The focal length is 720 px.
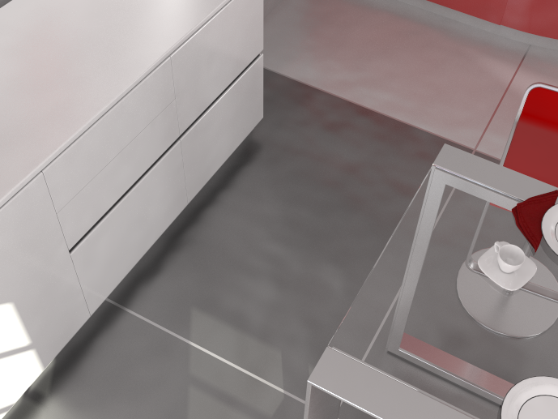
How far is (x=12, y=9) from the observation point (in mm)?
2475

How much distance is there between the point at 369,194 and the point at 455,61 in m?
1.09

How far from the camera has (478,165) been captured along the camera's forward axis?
1886 mm

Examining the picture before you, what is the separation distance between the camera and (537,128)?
2357 millimetres

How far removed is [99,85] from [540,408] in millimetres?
1555

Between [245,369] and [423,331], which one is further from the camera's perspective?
[245,369]

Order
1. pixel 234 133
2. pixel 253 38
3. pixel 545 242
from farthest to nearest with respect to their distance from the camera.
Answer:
pixel 234 133, pixel 253 38, pixel 545 242

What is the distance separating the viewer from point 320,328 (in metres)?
2.71

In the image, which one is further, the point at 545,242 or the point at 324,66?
the point at 324,66

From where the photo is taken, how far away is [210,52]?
8.55ft

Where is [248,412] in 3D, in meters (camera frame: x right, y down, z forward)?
(-0.10, 0.69, 2.50)

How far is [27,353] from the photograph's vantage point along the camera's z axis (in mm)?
2360

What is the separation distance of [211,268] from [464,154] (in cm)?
129

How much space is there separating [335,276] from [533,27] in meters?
1.90

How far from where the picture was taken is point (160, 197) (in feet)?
8.95

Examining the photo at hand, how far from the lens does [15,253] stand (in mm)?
2091

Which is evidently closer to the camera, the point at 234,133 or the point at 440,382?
the point at 440,382

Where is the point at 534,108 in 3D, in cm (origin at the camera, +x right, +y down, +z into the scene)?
(86, -34, 236)

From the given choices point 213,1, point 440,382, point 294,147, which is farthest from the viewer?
point 294,147

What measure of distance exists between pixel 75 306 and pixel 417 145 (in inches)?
66.7

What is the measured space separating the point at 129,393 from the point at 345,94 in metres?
1.78

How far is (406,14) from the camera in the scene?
401 cm

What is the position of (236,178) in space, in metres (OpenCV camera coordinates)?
(-0.18, -0.14, 3.18)
